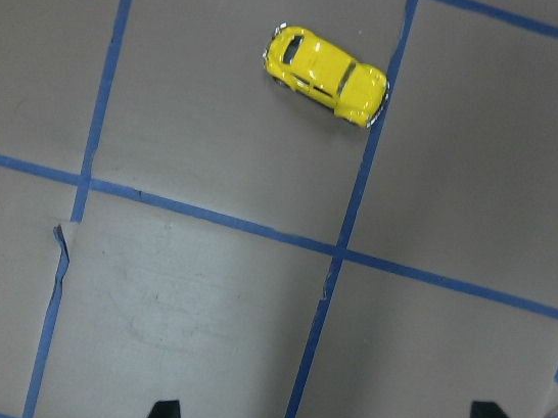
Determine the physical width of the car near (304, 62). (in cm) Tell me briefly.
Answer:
Maybe 4.6 centimetres.
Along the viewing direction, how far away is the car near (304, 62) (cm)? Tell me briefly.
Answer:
39.5 centimetres from the camera.
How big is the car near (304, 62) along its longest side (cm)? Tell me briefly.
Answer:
11.4 centimetres.
